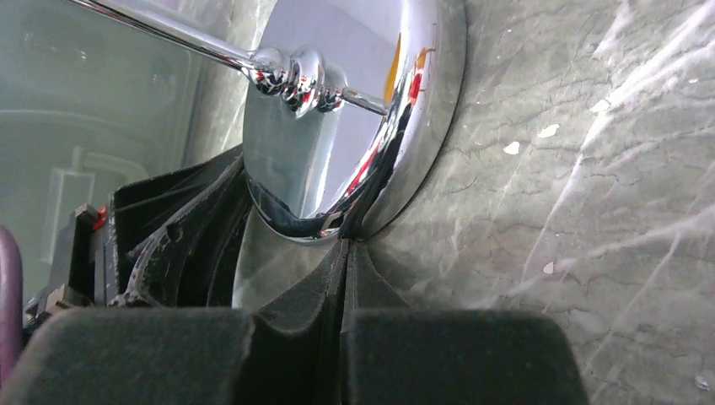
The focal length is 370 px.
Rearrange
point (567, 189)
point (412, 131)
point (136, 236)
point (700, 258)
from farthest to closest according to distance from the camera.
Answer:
point (136, 236)
point (412, 131)
point (567, 189)
point (700, 258)

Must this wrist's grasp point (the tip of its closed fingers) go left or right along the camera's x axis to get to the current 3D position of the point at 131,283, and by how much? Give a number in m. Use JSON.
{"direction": "left", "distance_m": 0.083}

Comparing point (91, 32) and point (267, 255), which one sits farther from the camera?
point (91, 32)

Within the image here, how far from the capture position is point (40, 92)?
278mm

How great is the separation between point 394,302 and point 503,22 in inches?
3.67

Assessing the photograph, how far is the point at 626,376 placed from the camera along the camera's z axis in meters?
0.080

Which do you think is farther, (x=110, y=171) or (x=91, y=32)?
(x=110, y=171)

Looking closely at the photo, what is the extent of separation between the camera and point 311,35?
6.89 inches

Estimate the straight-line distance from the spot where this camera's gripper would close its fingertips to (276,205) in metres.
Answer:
0.054

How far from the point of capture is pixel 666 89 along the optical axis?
0.081 meters

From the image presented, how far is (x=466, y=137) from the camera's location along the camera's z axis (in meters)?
0.120

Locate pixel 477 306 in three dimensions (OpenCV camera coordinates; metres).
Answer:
(0.034, 0.032, 0.110)

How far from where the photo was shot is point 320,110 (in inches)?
6.55

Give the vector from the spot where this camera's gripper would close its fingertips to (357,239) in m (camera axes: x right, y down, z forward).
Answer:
(0.003, -0.003, 0.002)

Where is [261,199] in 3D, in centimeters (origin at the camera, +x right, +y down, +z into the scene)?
(-5.4, -0.1, 19.2)

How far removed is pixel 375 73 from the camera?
0.147 metres

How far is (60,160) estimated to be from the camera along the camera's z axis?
297mm

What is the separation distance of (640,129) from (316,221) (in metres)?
0.115

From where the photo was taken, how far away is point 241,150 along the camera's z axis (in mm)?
215

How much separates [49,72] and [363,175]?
0.298m

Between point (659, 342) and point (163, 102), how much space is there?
39.1 centimetres

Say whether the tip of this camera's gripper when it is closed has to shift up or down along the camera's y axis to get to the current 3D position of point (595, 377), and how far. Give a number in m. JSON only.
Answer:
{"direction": "down", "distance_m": 0.022}

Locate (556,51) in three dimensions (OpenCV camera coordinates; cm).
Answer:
(5.3, -4.1, 10.1)

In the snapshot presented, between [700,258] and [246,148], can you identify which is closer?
[700,258]

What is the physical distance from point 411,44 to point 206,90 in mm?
313

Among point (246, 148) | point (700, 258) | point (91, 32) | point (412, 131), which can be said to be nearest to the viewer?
point (700, 258)
